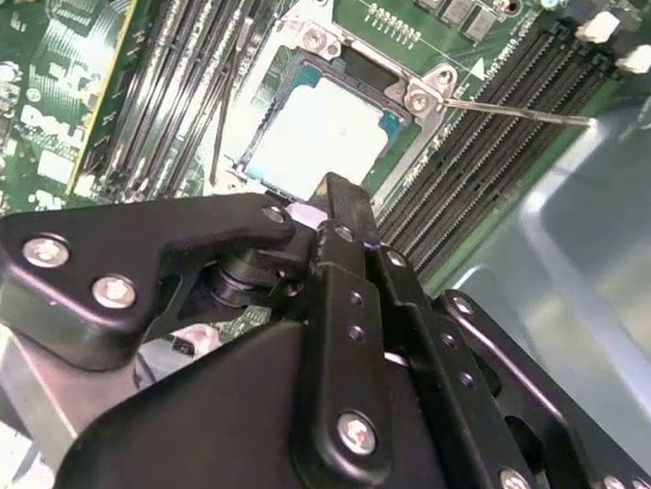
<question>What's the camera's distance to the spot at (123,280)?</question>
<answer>Looks like 0.069 m.</answer>
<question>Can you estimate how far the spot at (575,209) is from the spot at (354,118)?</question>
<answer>~0.094 m</answer>
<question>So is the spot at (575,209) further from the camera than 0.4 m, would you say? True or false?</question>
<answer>false</answer>
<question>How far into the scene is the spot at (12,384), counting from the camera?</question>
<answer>Close to 0.063 m.</answer>
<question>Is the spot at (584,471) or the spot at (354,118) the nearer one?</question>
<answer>Looks like the spot at (584,471).</answer>
